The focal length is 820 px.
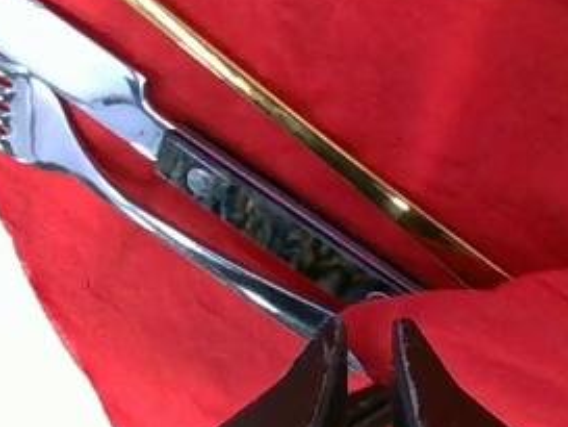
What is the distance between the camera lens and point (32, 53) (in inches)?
7.27

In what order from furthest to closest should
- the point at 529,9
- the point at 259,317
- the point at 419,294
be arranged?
the point at 259,317
the point at 419,294
the point at 529,9

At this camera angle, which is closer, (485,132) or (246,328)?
(485,132)

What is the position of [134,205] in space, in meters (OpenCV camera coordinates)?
(-0.033, -0.002, 0.190)

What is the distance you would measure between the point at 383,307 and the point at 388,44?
5.3 cm

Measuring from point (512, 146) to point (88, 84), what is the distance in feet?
0.304

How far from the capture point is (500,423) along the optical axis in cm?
9.3

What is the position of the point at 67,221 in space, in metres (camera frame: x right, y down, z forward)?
(-0.053, 0.002, 0.211)

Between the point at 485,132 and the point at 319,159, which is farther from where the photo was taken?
the point at 319,159

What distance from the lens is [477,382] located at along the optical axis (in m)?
0.164

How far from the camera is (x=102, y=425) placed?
25.2cm

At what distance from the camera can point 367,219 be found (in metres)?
0.166

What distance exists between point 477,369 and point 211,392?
8.0 cm

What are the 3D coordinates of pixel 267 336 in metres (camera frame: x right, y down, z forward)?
(-0.004, 0.029, 0.196)

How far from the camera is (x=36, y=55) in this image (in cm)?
18.4

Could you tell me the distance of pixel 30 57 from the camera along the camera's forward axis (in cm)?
18.6

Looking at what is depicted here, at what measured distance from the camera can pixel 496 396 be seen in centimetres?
16.4

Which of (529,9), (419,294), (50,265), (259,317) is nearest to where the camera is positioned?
(529,9)

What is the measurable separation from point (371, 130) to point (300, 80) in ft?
0.055

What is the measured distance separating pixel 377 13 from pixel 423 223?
0.136 feet

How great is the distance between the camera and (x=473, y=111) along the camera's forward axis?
0.471 ft

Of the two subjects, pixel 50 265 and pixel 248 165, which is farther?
pixel 50 265

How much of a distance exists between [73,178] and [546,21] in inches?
4.71
